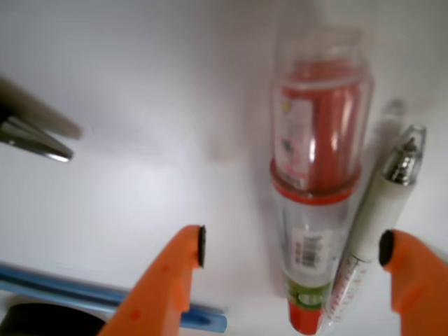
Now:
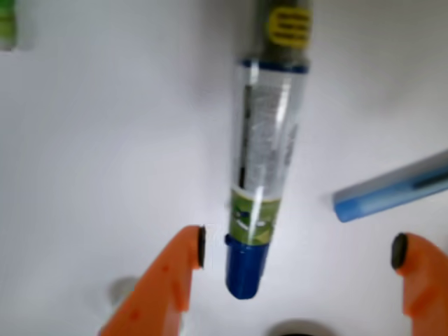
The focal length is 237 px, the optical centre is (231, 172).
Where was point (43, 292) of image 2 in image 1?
out of view
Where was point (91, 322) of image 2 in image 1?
out of view
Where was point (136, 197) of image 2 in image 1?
out of view
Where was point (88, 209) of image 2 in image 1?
out of view
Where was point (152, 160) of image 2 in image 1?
out of view
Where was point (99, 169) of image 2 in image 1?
out of view
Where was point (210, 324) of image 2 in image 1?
out of view
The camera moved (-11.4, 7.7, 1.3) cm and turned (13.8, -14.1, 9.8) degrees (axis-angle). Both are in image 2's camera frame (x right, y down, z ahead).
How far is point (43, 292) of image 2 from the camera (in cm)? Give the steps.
Same point in image 1: out of view, so can't triangulate
Estimated depth ≈ 16.1 cm
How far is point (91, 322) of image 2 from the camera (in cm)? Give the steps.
Same point in image 1: out of view, so can't triangulate
Estimated depth ≈ 16.8 cm
